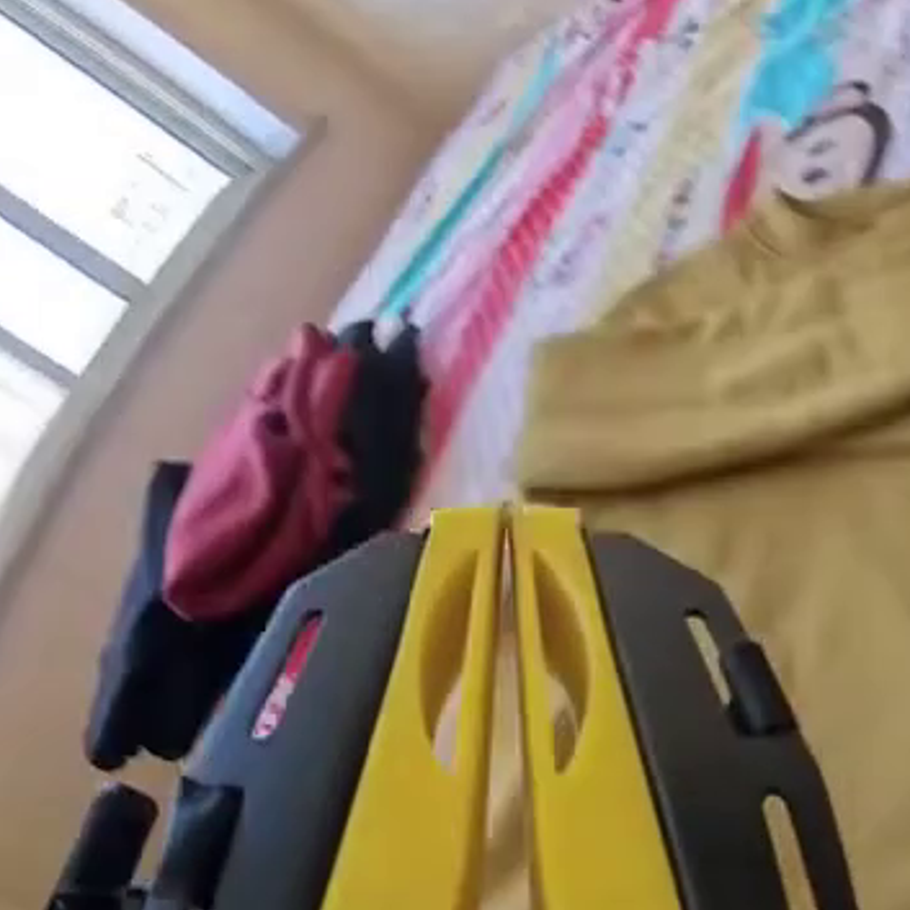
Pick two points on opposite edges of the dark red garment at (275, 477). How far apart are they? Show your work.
Real span ~ 31.3 cm
Edges: (210, 620), (337, 344)
Span in the image = sqrt((337 - 210)**2 + (620 - 344)**2) = 304 px
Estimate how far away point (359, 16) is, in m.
1.625
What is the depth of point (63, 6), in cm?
150.6
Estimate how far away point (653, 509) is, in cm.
42.1
